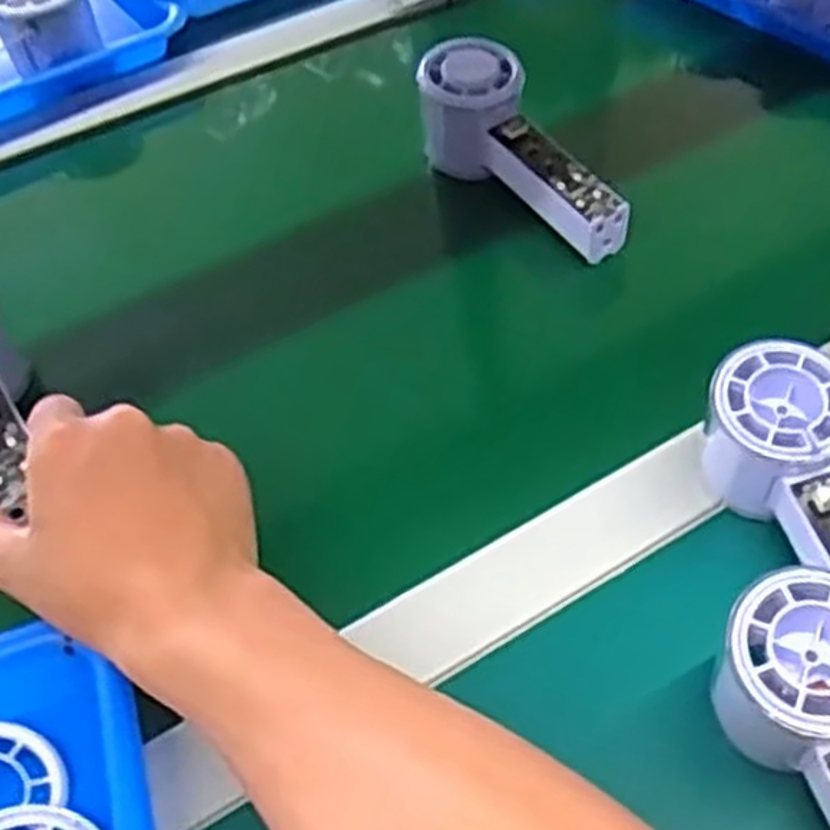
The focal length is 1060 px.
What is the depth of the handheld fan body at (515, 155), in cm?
58.5
